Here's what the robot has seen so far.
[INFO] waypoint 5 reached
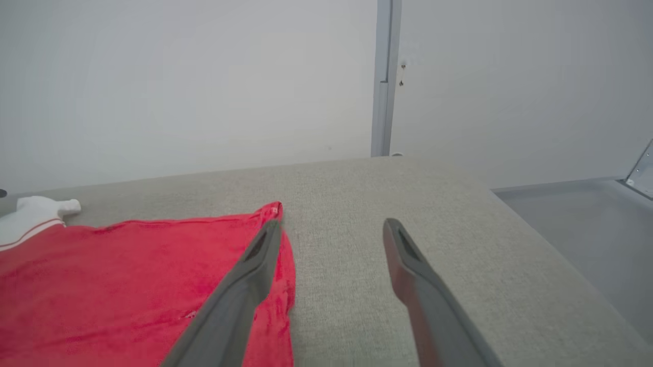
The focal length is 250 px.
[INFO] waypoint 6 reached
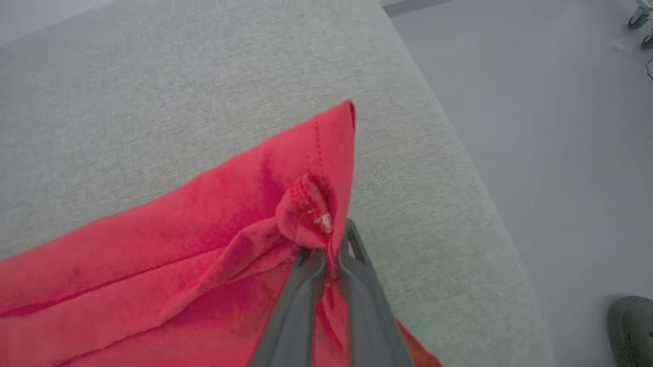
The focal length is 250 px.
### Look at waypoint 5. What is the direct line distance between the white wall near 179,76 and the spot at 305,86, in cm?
24.7

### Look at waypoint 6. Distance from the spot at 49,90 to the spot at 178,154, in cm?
16.8

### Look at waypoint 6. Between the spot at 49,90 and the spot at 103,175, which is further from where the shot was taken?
spot at 49,90

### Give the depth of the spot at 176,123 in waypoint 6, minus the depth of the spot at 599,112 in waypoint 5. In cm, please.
-46.3

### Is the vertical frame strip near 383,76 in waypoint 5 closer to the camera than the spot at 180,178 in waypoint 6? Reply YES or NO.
NO

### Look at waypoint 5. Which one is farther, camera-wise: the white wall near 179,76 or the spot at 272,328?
white wall near 179,76

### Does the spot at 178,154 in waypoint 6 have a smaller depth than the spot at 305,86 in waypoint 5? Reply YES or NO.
YES

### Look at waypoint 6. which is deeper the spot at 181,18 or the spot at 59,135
spot at 181,18

